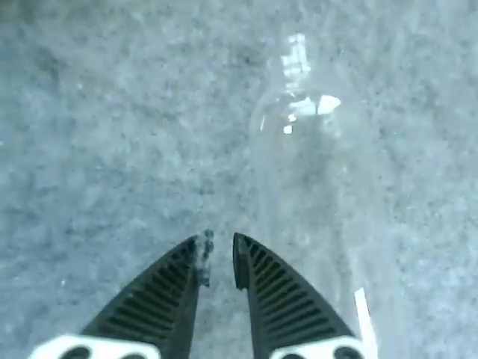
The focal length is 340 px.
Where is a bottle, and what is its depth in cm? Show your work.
Position in the image: (317, 161)
Edge pixels: (259, 206), (384, 192)
Apparent span = √((384 - 259)² + (206 - 192)²) = 126 px
Actual span ≈ 5.3 cm
Distance = focal length × actual span / apparent span = 340 × 5.3 / 126 = 14.3 cm
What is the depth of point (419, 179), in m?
0.145
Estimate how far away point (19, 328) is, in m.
0.120
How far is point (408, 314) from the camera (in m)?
0.138
